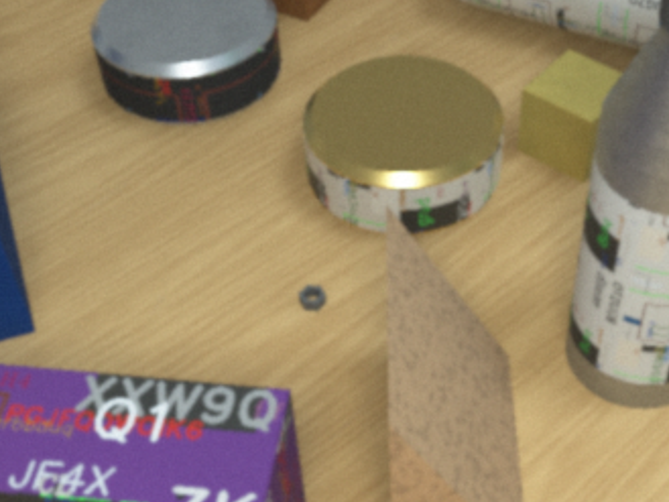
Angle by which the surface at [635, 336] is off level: 90°
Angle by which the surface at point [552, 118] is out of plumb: 0°
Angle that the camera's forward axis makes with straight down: 44°
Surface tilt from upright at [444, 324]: 29°
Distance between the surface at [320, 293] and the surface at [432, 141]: 78 mm
